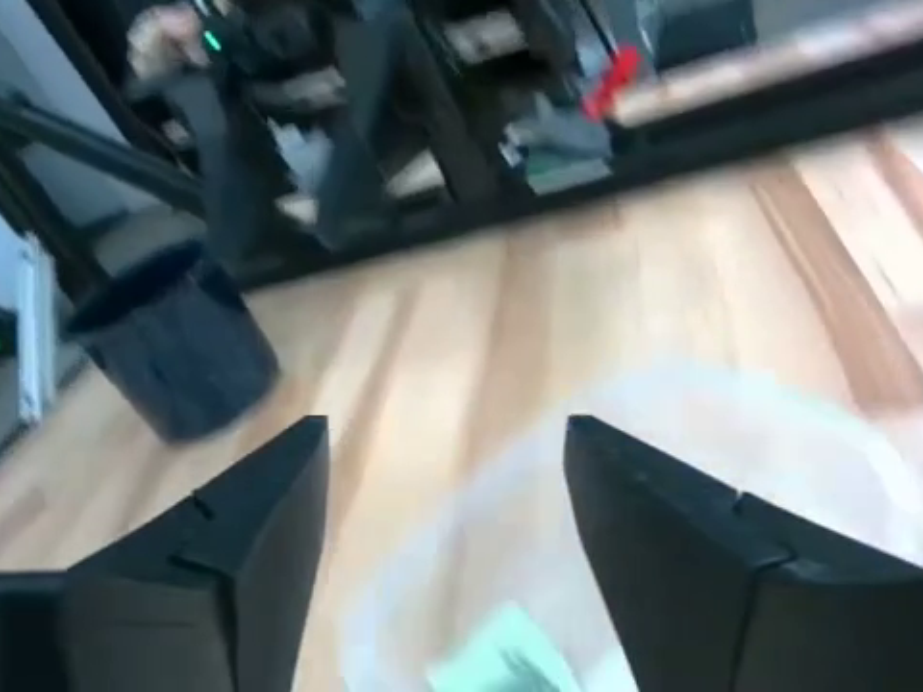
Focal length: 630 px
If the hand sits mid-frame, which side of it, right or left, has less room to spare because of the black cup?
a: right
b: left

b

On which side of the black cup, left or right as the camera sees it, should a brace go so it doesn't tip when the gripper pulls it sideways?
a: left
b: right

b

